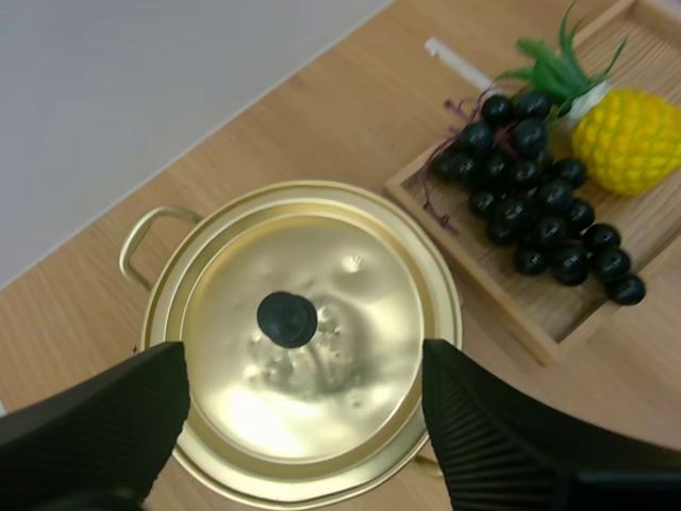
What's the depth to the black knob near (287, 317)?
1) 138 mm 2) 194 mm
2) 194 mm
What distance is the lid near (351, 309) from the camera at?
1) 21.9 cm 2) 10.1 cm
1) 21.9 cm
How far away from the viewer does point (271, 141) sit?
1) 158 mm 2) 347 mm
2) 347 mm
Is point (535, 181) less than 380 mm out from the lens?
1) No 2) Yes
2) Yes
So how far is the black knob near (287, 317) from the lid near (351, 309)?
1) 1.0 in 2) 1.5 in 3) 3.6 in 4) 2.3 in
2) 1.5 in
